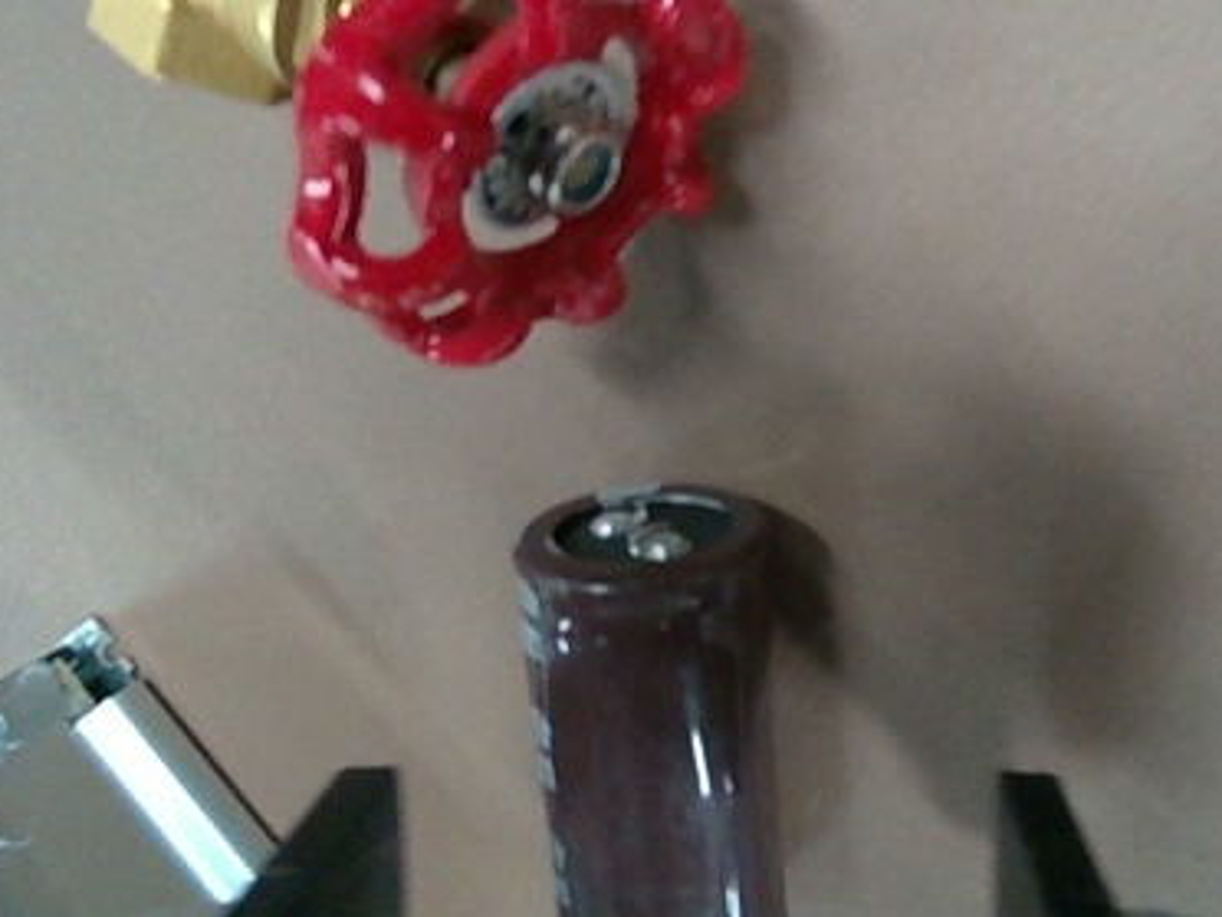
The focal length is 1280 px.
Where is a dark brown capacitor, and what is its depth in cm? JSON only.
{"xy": [645, 580], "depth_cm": 14.1}
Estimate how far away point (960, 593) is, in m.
0.155
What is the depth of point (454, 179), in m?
0.114
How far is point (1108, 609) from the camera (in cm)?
14.9
